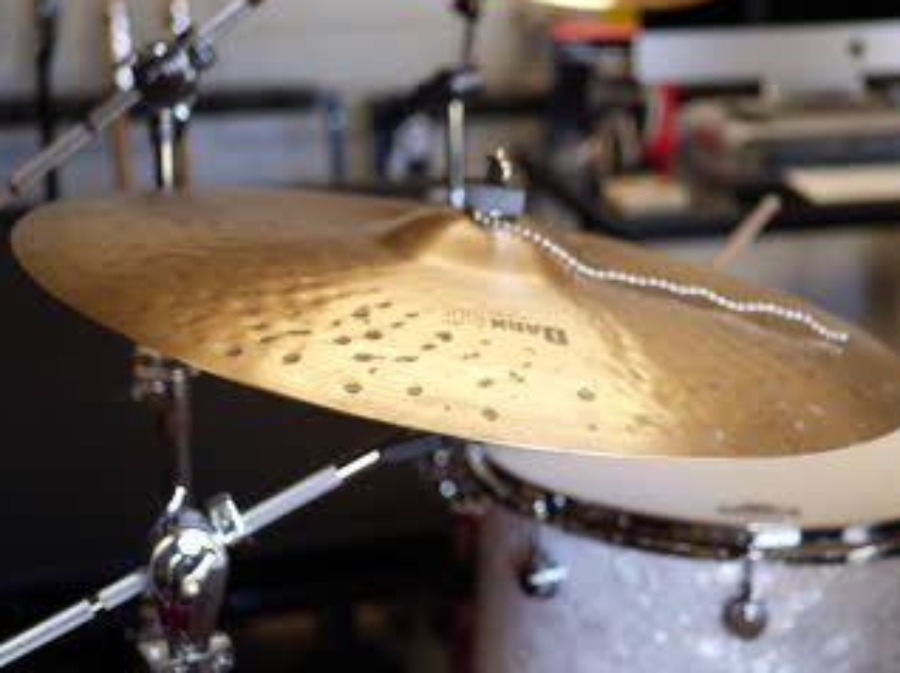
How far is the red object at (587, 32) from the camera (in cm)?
277.0
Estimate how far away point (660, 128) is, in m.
2.709
